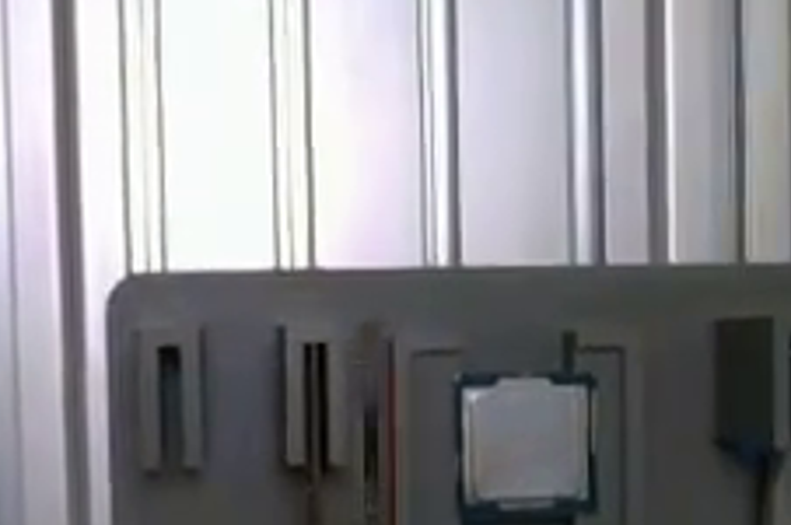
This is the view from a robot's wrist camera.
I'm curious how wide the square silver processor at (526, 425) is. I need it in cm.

3.3 cm

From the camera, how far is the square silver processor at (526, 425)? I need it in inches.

Depth: 13.8 in.

